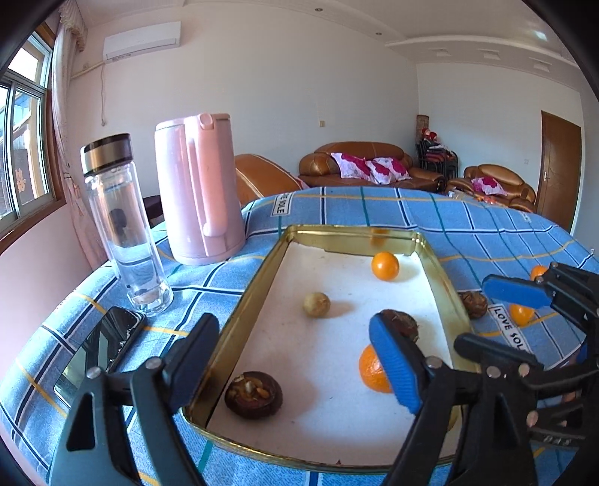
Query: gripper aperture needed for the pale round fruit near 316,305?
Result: 2.8 cm
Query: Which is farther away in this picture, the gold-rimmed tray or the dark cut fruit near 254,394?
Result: the gold-rimmed tray
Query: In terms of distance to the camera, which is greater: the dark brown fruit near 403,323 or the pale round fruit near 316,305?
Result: the pale round fruit
